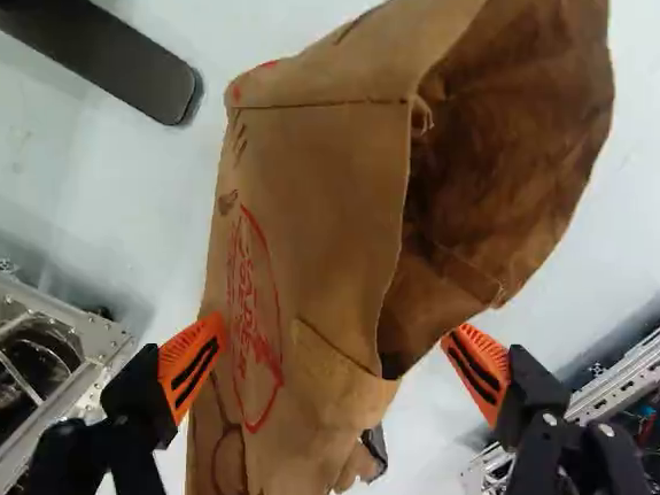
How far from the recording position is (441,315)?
91 mm

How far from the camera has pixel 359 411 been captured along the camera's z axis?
0.089 meters

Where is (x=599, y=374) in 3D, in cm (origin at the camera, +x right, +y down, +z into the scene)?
(46.5, 21.9, 44.7)

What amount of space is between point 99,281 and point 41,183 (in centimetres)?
14.5

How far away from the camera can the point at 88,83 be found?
1.027 ft

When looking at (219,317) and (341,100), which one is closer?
(341,100)

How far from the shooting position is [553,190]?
3.33 inches

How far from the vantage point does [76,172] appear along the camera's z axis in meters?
0.346

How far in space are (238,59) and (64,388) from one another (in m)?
0.390

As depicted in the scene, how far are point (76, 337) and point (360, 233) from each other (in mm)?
423

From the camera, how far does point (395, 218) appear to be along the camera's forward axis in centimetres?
6.4

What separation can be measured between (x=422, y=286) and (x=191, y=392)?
0.412 feet

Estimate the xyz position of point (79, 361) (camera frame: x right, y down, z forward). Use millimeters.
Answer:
(-316, 143, 337)

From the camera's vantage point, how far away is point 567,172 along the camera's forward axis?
8.1 cm

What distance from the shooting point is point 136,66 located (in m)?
0.291

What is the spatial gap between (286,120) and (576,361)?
0.662m

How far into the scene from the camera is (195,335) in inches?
5.85

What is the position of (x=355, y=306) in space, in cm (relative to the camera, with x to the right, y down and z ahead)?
(0.8, 1.8, 8.1)

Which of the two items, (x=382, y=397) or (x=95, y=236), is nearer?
(x=382, y=397)

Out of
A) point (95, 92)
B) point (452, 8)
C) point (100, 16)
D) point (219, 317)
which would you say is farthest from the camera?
point (95, 92)

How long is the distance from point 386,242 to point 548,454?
9.6 cm

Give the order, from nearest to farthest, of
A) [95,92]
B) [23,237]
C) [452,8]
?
[452,8] → [95,92] → [23,237]

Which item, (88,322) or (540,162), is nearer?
(540,162)
